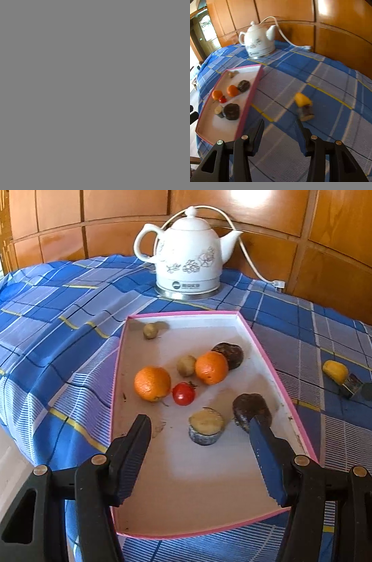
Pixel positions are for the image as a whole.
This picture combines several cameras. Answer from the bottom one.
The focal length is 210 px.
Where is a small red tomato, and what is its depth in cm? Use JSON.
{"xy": [183, 394], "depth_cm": 22.4}
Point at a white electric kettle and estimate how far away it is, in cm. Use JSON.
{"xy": [191, 262], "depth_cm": 37.6}
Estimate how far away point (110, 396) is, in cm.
23.9
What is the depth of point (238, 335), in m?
0.341
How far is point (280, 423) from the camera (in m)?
0.222
